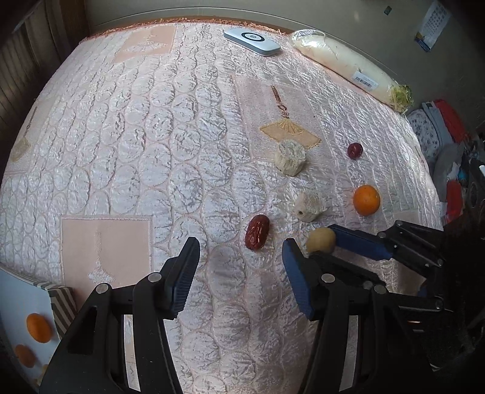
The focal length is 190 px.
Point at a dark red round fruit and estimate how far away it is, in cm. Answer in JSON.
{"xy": [354, 151], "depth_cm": 19.6}
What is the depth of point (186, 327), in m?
0.12
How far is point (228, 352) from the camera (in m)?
0.12
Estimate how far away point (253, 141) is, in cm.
18.3
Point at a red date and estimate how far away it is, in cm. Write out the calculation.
Position in the image: (258, 227)
Edges: (252, 249), (262, 214)
Apparent size = √((262 - 252)² + (249 - 214)²) = 36 px
Real size ≈ 2.8 cm
Distance from the camera = focal length · real size / apparent size = 190 · 2.8 / 36 = 14.8 cm
